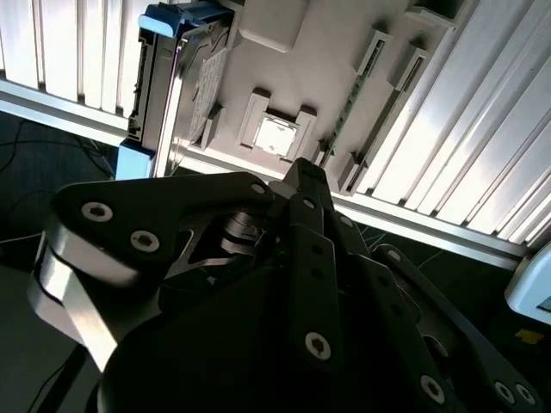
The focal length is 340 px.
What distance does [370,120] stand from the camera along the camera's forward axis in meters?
0.325

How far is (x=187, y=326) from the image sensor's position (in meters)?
0.066

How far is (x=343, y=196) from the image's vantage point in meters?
0.386

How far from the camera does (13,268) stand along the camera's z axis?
1.611 m

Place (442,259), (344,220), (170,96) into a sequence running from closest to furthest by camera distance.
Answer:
(344,220) < (170,96) < (442,259)

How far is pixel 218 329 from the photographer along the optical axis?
0.068m

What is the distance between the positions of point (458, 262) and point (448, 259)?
47 mm

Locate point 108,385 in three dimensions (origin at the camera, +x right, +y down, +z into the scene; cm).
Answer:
(-2.6, 2.8, 5.2)

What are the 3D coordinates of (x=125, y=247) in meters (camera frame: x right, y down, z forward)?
(-0.031, 0.009, 0.071)

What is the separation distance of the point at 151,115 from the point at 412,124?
25.2 cm

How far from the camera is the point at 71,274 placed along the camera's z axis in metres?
0.074

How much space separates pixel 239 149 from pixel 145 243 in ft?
0.934

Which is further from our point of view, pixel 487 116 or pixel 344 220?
pixel 487 116

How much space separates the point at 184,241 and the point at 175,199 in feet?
0.043

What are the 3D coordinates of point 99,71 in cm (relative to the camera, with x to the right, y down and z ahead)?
(-17.0, -12.9, 32.8)

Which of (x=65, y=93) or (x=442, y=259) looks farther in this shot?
(x=442, y=259)

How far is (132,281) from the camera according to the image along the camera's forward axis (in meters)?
0.071

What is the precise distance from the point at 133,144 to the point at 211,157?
0.583 ft

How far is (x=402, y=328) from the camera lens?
7.8 centimetres

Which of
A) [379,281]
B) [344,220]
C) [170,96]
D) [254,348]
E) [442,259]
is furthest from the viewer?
[442,259]

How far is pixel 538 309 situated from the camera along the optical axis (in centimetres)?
40.1

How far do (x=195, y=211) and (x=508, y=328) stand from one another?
1.990 metres
